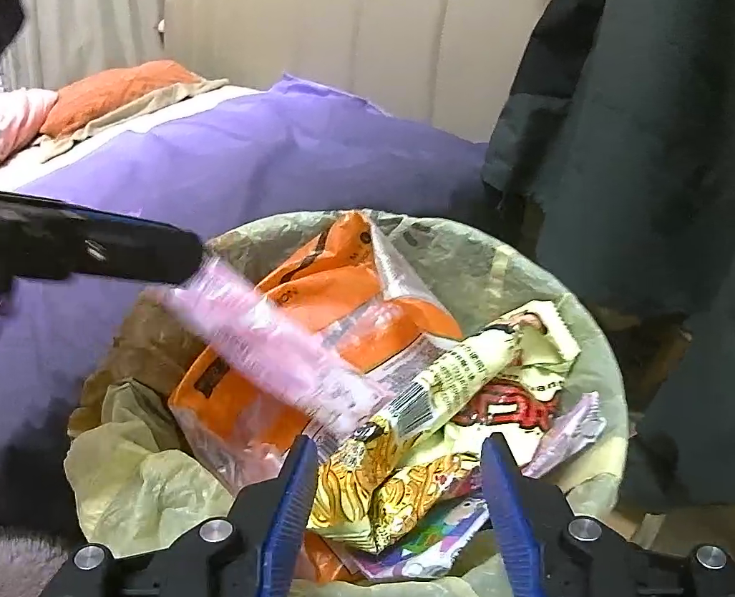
Seen from the camera, the pale yellow bag seen at <590, 347> lies at a depth of 18.4 centimetres.
Seen from the camera, the orange packet seen at <326, 278> lies at a depth of 21.4 centimetres.
Seen from the camera, the cream headboard seen at <369, 13> lies at a depth of 63.3 centimetres.
Seen from the camera, the blurred pink wrapper seen at <269, 342> lies at a depth of 17.2 centimetres.
Seen from the camera, the purple bedcover seen at <197, 171> lies at a depth of 49.9 centimetres.
Seen from the camera, the spot at <56, 330> lies at a depth of 28.2 centimetres.
The extra depth of the spot at <285, 380> over the spot at <337, 568> is 4.6 centimetres.
